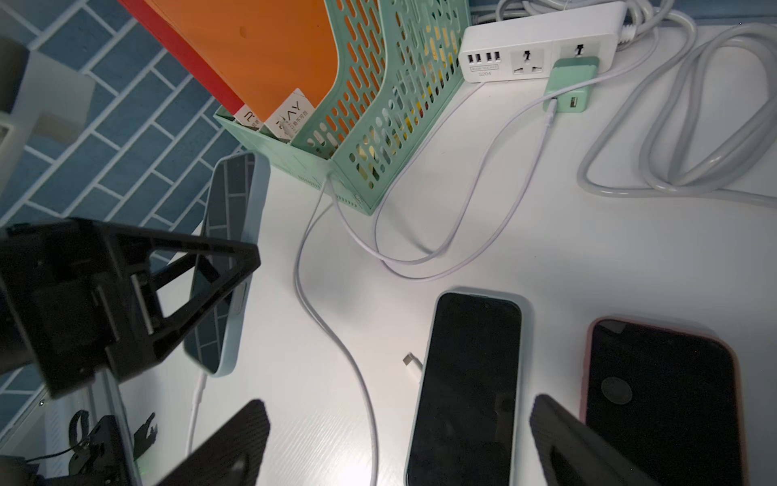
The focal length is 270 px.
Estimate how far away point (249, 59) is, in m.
0.298
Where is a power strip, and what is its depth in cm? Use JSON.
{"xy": [508, 49], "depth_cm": 30.4}
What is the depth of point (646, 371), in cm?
18.0
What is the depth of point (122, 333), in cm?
11.9
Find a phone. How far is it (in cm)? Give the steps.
Position in the image: (462, 442)
Opposite edges: (420, 388), (517, 396)
Span in the image = √((517 - 420)² + (396 - 388)²) = 97 px
Actual span ≈ 7.4 cm
Distance = focal length × actual span / span in the image = 270 × 7.4 / 97 = 20.6 cm
